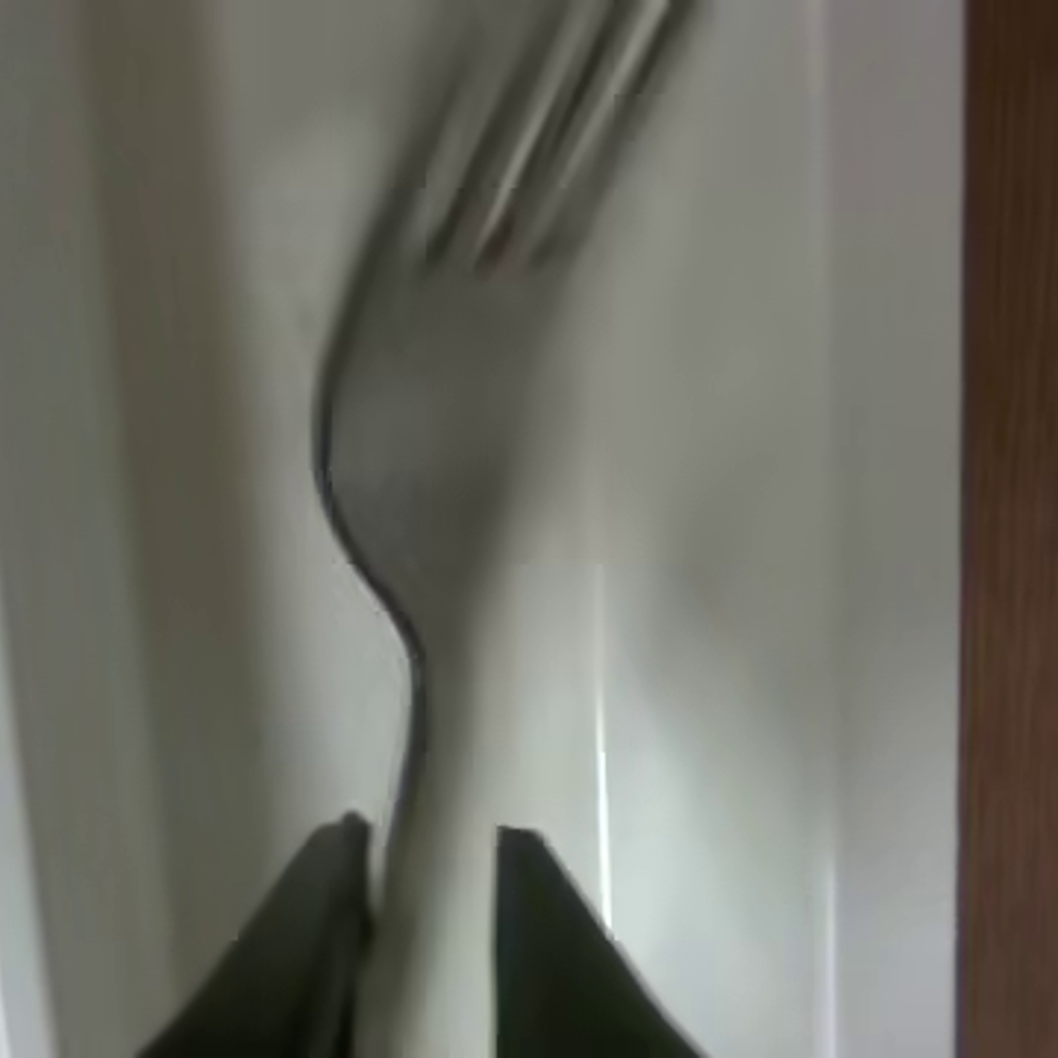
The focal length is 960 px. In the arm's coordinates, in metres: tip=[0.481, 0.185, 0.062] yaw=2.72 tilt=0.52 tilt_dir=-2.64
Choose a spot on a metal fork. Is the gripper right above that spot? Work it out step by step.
Metal fork: at (436, 351)
Where the gripper would land: (291, 735)
Offset right in the picture ≈ 0.021 m
Offset up in the picture ≈ 0.061 m
Picture right, in the arm's axes = (cos(yaw), sin(yaw)) = (cos(2.72), sin(2.72)) = (-0.912, 0.409)
Picture up, in the arm's axes = (-sin(yaw), cos(yaw)) = (-0.409, -0.912)
Move = offset right · picture right + offset up · picture up = 0.021 · (-0.912, 0.409) + 0.061 · (-0.409, -0.912) = (-0.044, -0.047) m
New position = tip + move = (0.481, 0.185) + (-0.044, -0.047) = (0.437, 0.138) m
Length of the move = √((-0.044)² + (-0.047)²) = 0.064 m
Lined up (within 0.02 m)? 0.064 ≥ 0.02, so no
